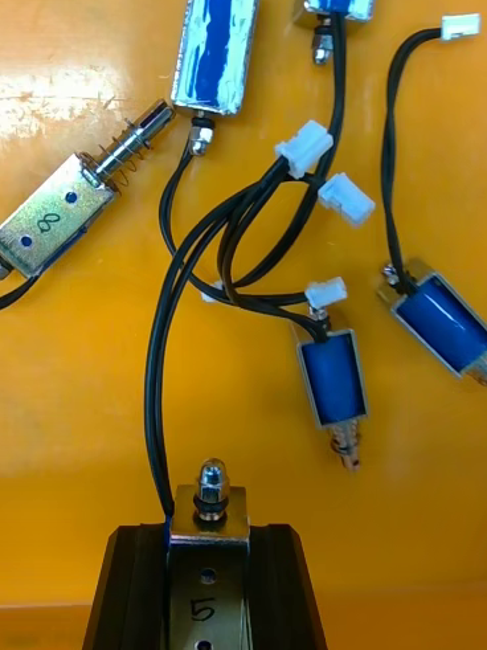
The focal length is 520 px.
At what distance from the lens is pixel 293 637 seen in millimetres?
80

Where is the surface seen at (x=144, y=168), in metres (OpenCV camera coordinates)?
(-0.025, -0.040, 0.130)

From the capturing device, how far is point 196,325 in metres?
0.15

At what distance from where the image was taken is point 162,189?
0.13 meters

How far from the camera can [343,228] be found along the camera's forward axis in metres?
0.14

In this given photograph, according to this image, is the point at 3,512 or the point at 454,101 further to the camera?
the point at 3,512

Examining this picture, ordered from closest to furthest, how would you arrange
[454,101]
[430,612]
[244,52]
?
[244,52] → [454,101] → [430,612]

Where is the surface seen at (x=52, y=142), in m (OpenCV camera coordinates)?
(-0.048, -0.046, 0.126)

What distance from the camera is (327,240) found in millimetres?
142

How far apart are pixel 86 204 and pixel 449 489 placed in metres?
0.14

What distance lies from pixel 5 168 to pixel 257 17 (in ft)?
0.24

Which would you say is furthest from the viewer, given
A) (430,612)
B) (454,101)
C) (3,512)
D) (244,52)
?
(430,612)

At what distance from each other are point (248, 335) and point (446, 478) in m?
0.08

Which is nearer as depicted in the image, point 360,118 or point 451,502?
point 360,118

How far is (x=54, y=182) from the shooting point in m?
0.12

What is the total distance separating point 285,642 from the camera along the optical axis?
0.261ft

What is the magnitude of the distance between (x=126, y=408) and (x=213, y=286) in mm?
46

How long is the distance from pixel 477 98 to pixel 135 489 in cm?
14.7

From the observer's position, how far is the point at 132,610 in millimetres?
83

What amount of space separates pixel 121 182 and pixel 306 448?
3.78 inches

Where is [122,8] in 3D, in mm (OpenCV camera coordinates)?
(-29, -76, 118)

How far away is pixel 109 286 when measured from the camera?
140mm
